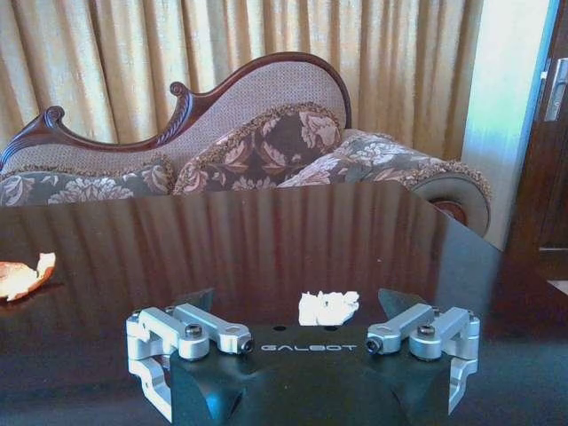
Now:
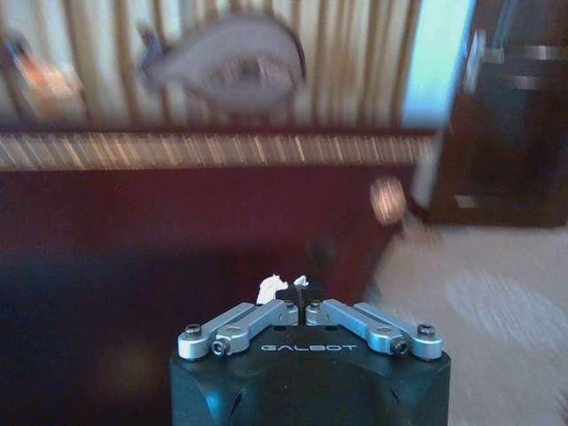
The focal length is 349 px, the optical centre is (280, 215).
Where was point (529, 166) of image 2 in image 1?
out of view
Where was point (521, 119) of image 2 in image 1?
out of view
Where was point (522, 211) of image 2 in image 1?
out of view
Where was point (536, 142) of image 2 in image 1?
out of view
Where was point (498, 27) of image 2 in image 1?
out of view
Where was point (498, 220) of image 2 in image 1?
out of view
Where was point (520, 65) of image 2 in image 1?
out of view
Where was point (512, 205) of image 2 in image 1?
out of view
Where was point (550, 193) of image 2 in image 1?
out of view
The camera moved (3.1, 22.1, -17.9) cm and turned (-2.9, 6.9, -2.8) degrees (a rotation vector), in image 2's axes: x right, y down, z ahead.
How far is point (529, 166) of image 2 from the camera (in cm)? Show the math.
In image 1: out of view, so can't triangulate
Depth by eye ~ 179.9 cm
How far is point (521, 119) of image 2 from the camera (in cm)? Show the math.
In image 1: out of view, so can't triangulate
Depth by eye ~ 169.1 cm
